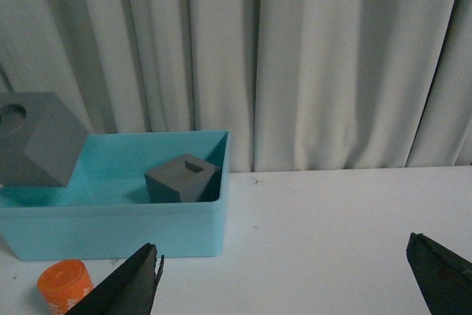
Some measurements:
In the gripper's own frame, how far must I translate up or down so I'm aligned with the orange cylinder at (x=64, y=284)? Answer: 18.3 cm down
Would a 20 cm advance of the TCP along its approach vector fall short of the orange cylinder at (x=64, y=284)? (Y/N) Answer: N
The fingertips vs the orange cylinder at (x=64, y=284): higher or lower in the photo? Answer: higher
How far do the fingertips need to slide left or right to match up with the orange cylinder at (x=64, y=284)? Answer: 19.2 cm to the left
